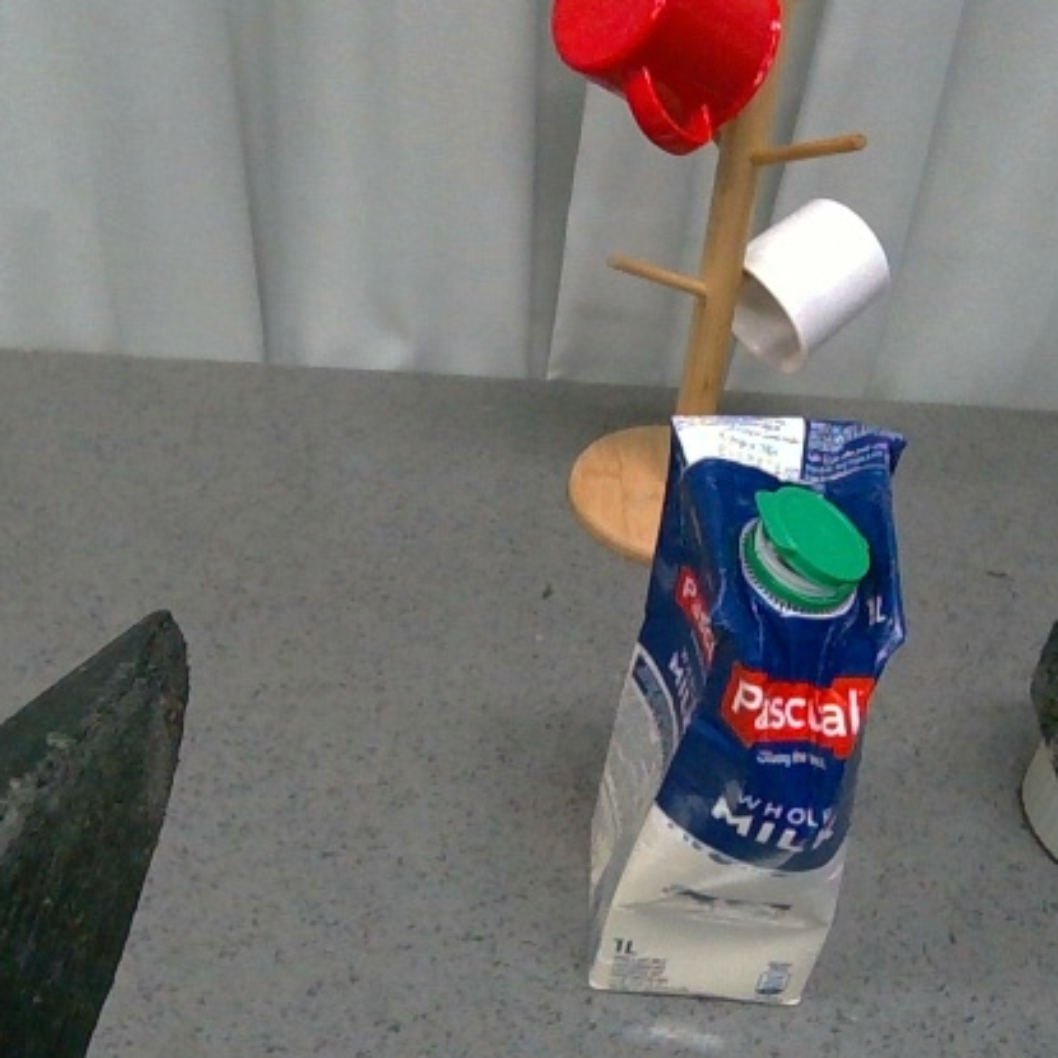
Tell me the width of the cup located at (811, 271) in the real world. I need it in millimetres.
~62 millimetres
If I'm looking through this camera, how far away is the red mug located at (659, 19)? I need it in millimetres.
~387 millimetres
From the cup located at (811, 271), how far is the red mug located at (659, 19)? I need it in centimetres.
~17.2 centimetres
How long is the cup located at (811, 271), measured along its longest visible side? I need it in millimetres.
~89 millimetres
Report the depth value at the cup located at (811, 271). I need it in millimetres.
~510 millimetres
